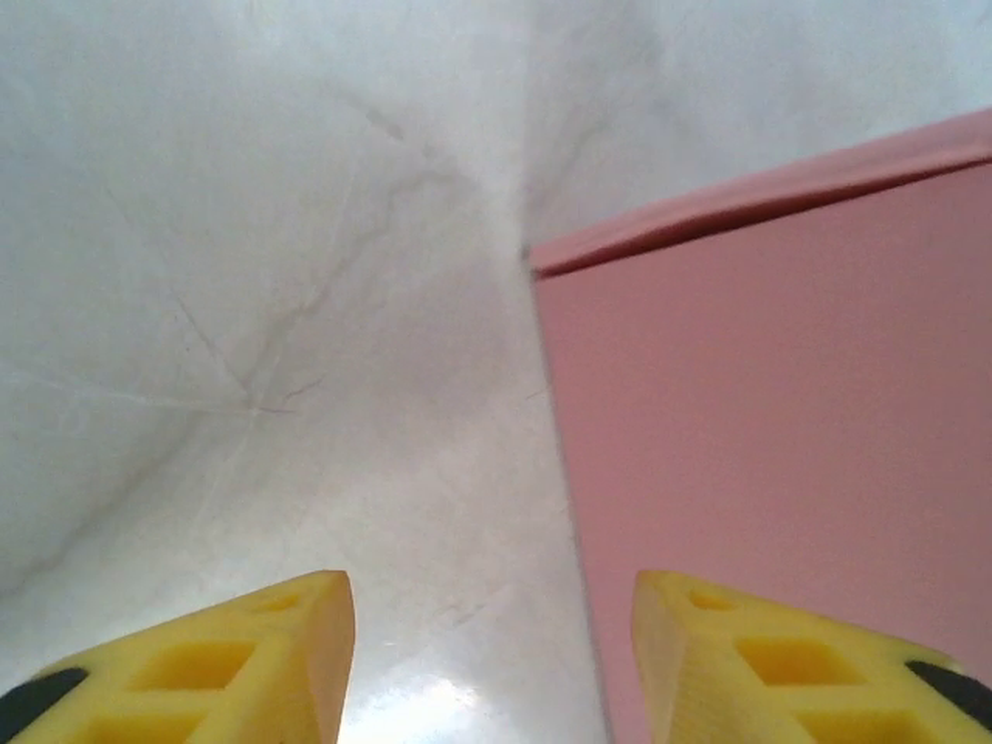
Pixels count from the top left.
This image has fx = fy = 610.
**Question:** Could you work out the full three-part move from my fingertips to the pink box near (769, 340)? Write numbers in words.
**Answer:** Five centimetres right / three centimetres up / three centimetres forward

